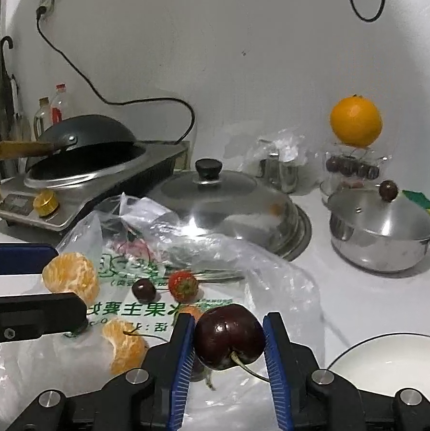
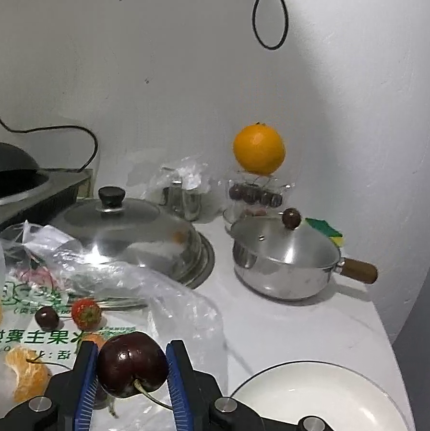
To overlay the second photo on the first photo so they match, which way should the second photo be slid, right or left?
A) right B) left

A

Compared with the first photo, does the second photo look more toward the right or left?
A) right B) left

A

